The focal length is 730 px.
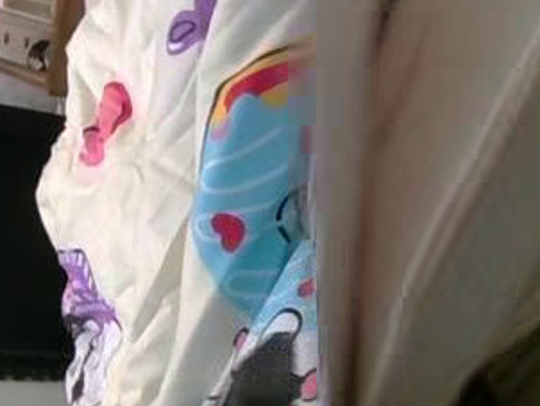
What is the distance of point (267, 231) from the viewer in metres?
0.238

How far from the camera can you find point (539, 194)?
65 millimetres

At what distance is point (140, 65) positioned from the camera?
53.1cm

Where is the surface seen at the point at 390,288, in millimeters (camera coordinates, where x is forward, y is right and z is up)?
(68, 11, -8)

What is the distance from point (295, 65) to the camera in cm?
23.4

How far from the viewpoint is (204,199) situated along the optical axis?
0.822ft

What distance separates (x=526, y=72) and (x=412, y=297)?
0.072 ft

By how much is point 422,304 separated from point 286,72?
17.7cm

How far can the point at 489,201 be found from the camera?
0.212 ft

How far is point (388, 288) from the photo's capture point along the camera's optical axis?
6.8 centimetres

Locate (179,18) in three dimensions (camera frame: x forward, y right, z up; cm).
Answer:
(35.0, -4.2, 8.5)

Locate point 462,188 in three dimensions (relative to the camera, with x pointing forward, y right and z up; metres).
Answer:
(0.065, 0.017, 0.001)

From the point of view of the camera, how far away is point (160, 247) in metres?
0.364

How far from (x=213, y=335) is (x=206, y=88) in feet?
0.301

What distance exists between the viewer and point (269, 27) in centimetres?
24.3

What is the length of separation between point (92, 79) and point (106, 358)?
248 millimetres
